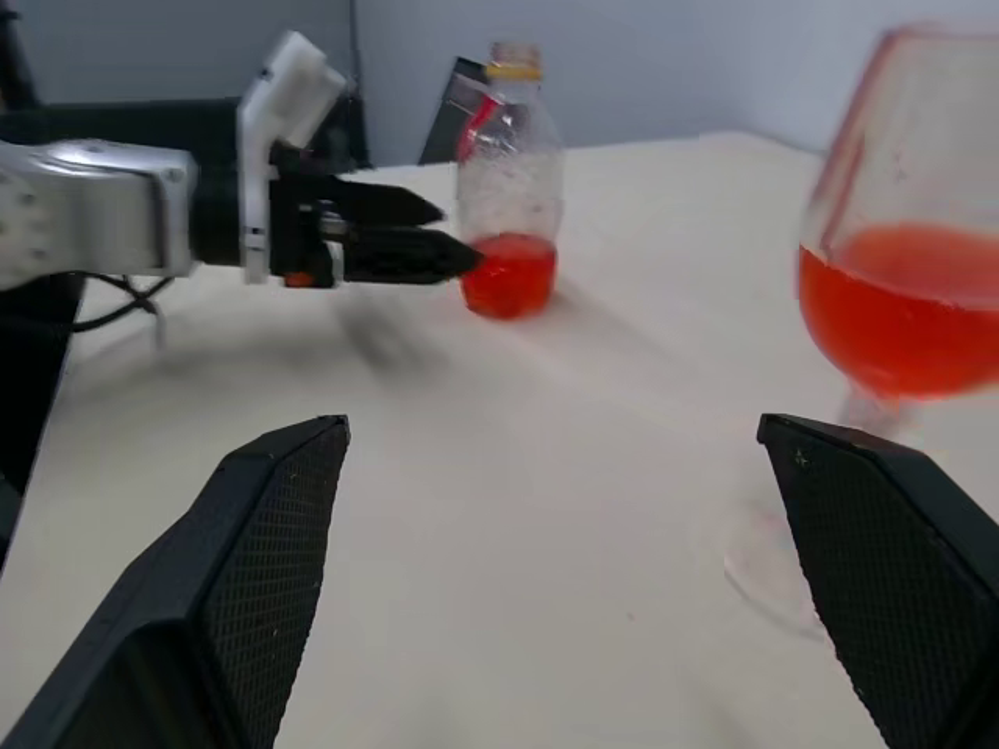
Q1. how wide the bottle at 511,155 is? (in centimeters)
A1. 6.6 centimeters.

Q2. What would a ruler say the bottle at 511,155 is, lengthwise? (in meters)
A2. 0.164 meters.

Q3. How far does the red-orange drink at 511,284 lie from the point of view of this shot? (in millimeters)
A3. 398 millimeters.

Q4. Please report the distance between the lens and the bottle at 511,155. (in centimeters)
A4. 36.6 centimeters.

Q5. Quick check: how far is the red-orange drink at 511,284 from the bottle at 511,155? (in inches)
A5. 3.1 inches.

